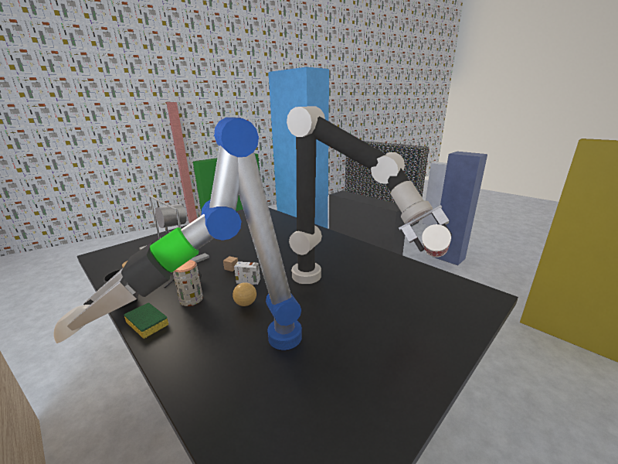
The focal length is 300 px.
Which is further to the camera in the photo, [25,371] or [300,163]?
[25,371]

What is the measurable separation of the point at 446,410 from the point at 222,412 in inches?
16.78

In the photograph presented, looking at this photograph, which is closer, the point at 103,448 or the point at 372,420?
the point at 372,420

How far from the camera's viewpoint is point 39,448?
1.11 metres

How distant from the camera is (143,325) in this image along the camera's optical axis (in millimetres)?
760

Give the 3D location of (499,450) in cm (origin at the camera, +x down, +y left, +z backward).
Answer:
(81.5, -71.1, -112.2)

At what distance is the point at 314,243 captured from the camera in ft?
3.04

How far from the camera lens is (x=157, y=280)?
0.50m

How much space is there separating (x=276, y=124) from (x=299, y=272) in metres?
1.79

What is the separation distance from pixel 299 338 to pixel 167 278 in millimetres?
350

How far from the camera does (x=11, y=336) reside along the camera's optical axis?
172.5cm

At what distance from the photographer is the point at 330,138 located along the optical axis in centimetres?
79.9

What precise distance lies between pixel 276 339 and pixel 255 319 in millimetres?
134

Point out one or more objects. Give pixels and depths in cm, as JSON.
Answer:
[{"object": "mug", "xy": [170, 216], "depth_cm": 114.6}, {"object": "can", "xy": [188, 284], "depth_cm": 84.3}, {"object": "bottle", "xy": [436, 240], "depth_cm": 67.8}, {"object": "box", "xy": [247, 272], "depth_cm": 95.8}]

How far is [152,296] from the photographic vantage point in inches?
36.33

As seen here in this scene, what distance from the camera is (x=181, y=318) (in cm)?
82.7

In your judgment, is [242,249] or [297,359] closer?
[297,359]

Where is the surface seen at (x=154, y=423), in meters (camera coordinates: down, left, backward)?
(0.790, 0.637, -1.241)
